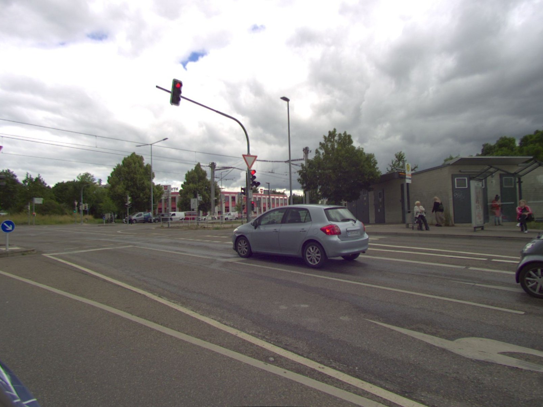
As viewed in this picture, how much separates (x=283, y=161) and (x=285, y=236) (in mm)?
31875

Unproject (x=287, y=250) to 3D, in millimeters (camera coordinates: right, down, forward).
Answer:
(426, 1171, 8661)

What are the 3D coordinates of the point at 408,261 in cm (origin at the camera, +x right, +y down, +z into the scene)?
(341, 139, 844)

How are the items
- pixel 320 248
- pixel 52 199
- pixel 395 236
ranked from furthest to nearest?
pixel 52 199 > pixel 395 236 > pixel 320 248

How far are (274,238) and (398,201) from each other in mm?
18366

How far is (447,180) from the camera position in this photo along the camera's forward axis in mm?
19238

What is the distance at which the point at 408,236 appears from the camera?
14.6 meters

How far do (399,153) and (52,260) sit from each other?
3819 centimetres

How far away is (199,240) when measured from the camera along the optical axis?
15.0 m

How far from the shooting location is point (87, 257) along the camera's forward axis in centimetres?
1052

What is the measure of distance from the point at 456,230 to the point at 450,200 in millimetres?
5234

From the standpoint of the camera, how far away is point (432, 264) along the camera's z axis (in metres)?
8.07

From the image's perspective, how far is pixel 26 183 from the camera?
2805 inches

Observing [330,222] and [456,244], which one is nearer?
[330,222]

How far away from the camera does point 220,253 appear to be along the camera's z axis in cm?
1048

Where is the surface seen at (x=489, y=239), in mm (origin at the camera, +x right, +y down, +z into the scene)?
(8116, 1312, 12586)

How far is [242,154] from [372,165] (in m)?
12.1

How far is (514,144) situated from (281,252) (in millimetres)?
47851

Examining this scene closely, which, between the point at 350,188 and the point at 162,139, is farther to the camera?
the point at 162,139

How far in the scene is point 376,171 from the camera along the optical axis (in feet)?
80.2

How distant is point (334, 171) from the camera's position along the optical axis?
2481cm

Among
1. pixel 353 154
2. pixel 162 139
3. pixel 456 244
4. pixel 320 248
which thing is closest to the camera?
pixel 320 248

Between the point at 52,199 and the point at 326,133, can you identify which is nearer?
the point at 326,133
